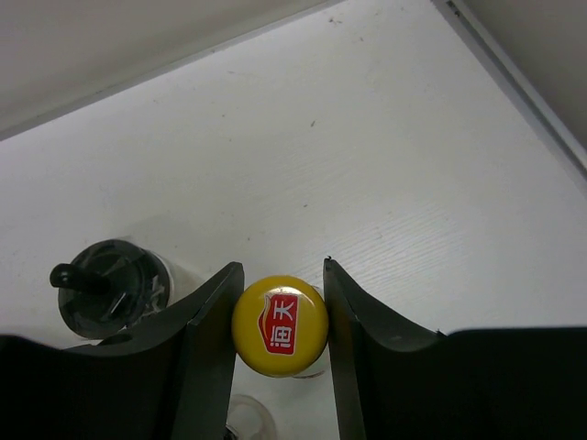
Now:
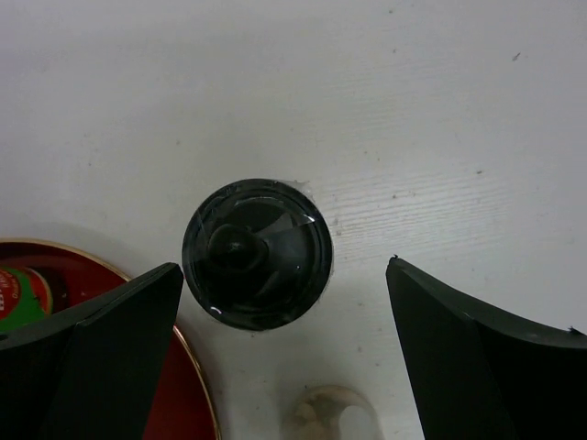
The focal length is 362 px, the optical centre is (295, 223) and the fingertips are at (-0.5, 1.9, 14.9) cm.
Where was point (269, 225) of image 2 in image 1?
[111, 267]
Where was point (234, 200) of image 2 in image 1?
[89, 257]
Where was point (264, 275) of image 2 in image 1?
[110, 300]
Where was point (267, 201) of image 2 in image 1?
[109, 252]
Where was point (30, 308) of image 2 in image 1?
out of view
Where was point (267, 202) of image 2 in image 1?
[109, 252]
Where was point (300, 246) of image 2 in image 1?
[133, 277]
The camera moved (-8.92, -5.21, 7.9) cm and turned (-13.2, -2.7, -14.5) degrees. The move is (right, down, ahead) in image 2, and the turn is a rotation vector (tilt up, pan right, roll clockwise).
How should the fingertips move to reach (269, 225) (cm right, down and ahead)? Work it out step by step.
Same point in image 1: (111, 267)
Lens distortion: small
With the camera's turn undone = (111, 267) rotated by (13.2, 2.7, 14.5) degrees = (135, 139)
Parallax in x = 135 - 269 = -134 px
Pixels from centre = 135 - 295 = -160 px
Depth = (focal length * move right - pixels from centre * move ahead) / parallax = (362 * (-8.92) - (-160) * 7.9) / (-134) = (-3229.04 - (-1264)) / (-134) = -1965.04 / (-134) = 14.7 cm
Right of the camera = (x - centre x) * depth / focal length = (269 - 295) * 14.7 / 362 = -1.1 cm
Down from the camera = (y - centre y) * depth / focal length = (225 - 223) * 14.7 / 362 = 0.1 cm
Offset = (right, down, depth) - fingertips = (-1.1, 0.1, 14.7) - (-0.5, 1.9, 14.9) = (-0.6, -1.8, -0.2) cm
Would the fingertips close on that exact spot? maybe
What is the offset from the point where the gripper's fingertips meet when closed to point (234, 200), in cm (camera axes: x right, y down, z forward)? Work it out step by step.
Same point in image 1: (89, 257)
Lens distortion: small
With the camera's turn undone = (89, 257) rotated by (13.2, 2.7, 14.5) degrees = (115, 124)
Parallax in x = 115 - 234 = -119 px
Pixels from centre = 115 - 295 = -180 px
Depth = (focal length * move right - pixels from centre * move ahead) / parallax = (362 * (-8.92) - (-180) * 7.9) / (-119) = (-3229.04 - (-1422)) / (-119) = -1807.04 / (-119) = 15.2 cm
Right of the camera = (x - centre x) * depth / focal length = (234 - 295) * 15.2 / 362 = -2.6 cm
Down from the camera = (y - centre y) * depth / focal length = (200 - 223) * 15.2 / 362 = -1.0 cm
Offset = (right, down, depth) - fingertips = (-2.6, -1.0, 15.2) - (-0.5, 1.9, 14.9) = (-2.1, -2.9, 0.3) cm
Would the fingertips close on that exact spot? no
